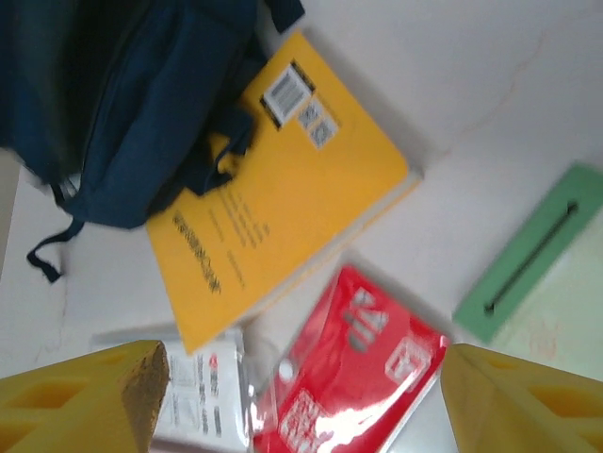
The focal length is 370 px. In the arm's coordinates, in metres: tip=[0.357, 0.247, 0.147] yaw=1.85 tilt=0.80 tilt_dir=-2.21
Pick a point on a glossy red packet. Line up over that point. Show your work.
Glossy red packet: at (353, 377)
Spot straight below the gripper: (431, 316)
Offset right in the picture ~ -0.044 m
Offset up in the picture ~ -0.037 m
Picture right, in the arm's axes = (cos(yaw), sin(yaw)) = (cos(1.85), sin(1.85)) = (-0.276, 0.961)
Picture up, in the arm's axes = (-sin(yaw), cos(yaw)) = (-0.961, -0.276)
Move = offset right * picture right + offset up * picture up = -0.044 * (-0.276, 0.961) + (-0.037) * (-0.961, -0.276) = (0.048, -0.032) m
Goal = tip + move = (0.357, 0.247) + (0.048, -0.032) = (0.405, 0.215) m
Length of the move = sqrt(0.048**2 + (-0.032)**2) = 0.058 m
Lined up already (within 0.02 m)? 0.058 >= 0.02, so no
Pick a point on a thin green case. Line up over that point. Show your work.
Thin green case: at (532, 250)
Spot straight below the gripper: (431, 316)
Offset right in the picture ~ 0.050 m
Offset up in the picture ~ 0.033 m
Picture right, in the arm's axes = (cos(yaw), sin(yaw)) = (cos(1.85), sin(1.85)) = (-0.276, 0.961)
Picture up, in the arm's axes = (-sin(yaw), cos(yaw)) = (-0.961, -0.276)
Move = offset right * picture right + offset up * picture up = 0.050 * (-0.276, 0.961) + 0.033 * (-0.961, -0.276) = (-0.046, 0.039) m
Goal = tip + move = (0.357, 0.247) + (-0.046, 0.039) = (0.311, 0.286) m
Length of the move = sqrt((-0.046)**2 + 0.039**2) = 0.060 m
Lined up already (within 0.02 m)? 0.060 >= 0.02, so no
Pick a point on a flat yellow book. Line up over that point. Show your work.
Flat yellow book: at (283, 217)
Spot straight below the gripper: (431, 316)
Offset right in the picture ~ -0.089 m
Offset up in the picture ~ 0.060 m
Picture right, in the arm's axes = (cos(yaw), sin(yaw)) = (cos(1.85), sin(1.85)) = (-0.276, 0.961)
Picture up, in the arm's axes = (-sin(yaw), cos(yaw)) = (-0.961, -0.276)
Move = offset right * picture right + offset up * picture up = -0.089 * (-0.276, 0.961) + 0.060 * (-0.961, -0.276) = (-0.033, -0.102) m
Goal = tip + move = (0.357, 0.247) + (-0.033, -0.102) = (0.324, 0.145) m
Length of the move = sqrt((-0.033)**2 + (-0.102)**2) = 0.107 m
Lined up already (within 0.02 m)? 0.107 >= 0.02, so no
